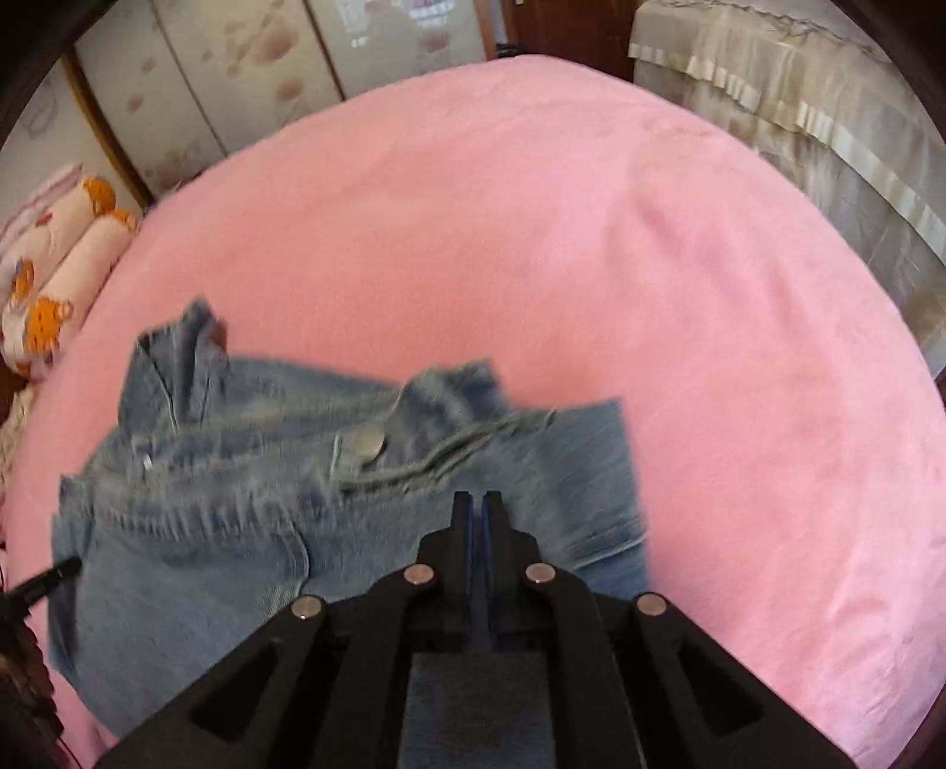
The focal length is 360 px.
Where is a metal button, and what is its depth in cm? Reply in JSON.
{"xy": [366, 442], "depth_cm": 15.5}
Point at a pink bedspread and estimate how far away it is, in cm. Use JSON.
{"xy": [533, 215], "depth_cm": 23.2}
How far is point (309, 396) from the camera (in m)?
0.180
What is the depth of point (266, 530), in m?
0.141
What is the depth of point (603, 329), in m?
0.173
